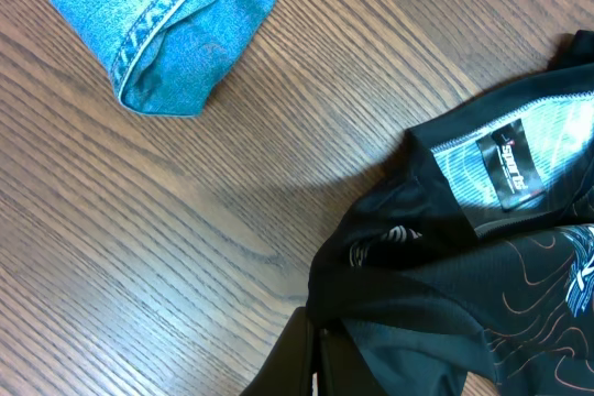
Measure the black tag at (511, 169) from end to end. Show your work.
Real span ≈ 5.1 cm
Edge pixels: (498, 129), (523, 202)
Apparent span = √((523 − 498)² + (202 − 129)²) = 77 px
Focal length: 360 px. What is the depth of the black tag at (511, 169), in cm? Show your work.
Depth = focal length × real span / apparent span = 360 × 5.1 / 77 = 23.8 cm
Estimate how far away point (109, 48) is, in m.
0.176
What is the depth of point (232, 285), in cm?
22.9
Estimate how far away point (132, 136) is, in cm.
21.5
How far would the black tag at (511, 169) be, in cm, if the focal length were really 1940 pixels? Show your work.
Depth = focal length × real span / apparent span = 1940 × 5.1 / 77 = 128.5 cm
